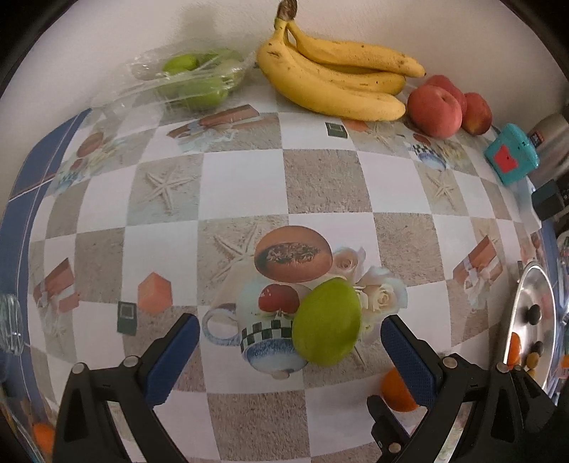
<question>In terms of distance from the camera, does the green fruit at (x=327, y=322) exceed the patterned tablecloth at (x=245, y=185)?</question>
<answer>No.</answer>
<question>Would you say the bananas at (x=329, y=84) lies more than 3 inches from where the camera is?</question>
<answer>Yes.</answer>
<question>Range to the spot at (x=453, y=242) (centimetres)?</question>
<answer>16.6 centimetres.</answer>
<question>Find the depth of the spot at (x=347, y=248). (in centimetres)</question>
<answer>15.5 centimetres.</answer>
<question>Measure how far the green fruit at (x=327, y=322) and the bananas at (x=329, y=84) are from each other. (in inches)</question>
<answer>8.3 inches.</answer>
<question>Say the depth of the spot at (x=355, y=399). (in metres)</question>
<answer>0.125 metres.</answer>
